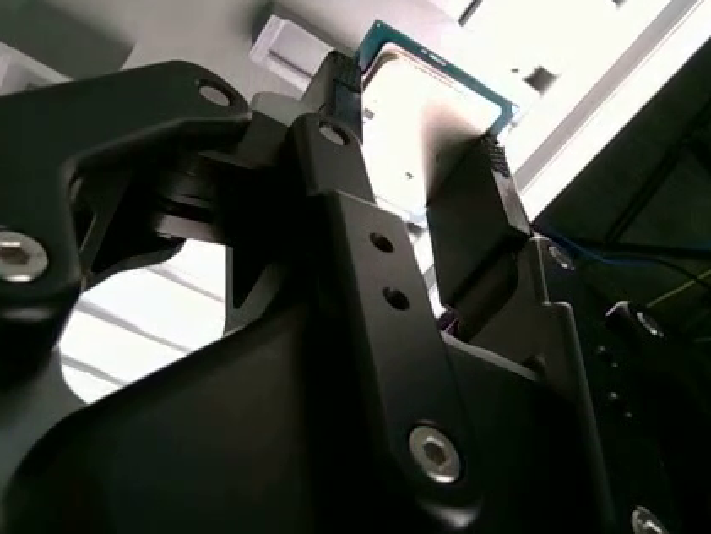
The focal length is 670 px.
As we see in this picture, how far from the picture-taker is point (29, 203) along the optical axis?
72 millimetres

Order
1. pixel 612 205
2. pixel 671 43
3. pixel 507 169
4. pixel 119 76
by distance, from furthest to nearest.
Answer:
pixel 612 205
pixel 671 43
pixel 507 169
pixel 119 76

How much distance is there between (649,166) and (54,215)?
1.30m

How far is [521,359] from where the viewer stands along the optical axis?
11.0 centimetres

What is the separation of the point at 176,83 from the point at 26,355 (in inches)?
2.15

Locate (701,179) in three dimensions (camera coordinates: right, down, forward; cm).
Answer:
(64.1, -16.1, 123.0)

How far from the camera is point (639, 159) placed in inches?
47.84

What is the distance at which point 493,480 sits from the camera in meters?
0.08

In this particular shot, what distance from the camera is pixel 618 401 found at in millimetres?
93

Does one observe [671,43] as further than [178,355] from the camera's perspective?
No

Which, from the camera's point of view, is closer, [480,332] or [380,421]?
[380,421]

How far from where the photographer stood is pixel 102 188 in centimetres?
9.1

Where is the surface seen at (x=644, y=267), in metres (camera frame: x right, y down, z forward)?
(0.587, 0.002, 1.356)

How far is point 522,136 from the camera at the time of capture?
0.873 ft

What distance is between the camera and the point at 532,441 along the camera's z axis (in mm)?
87

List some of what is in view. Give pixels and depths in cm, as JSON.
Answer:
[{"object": "cpu", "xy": [429, 110], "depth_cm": 15.3}]

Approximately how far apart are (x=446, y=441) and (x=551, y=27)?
20.7 centimetres
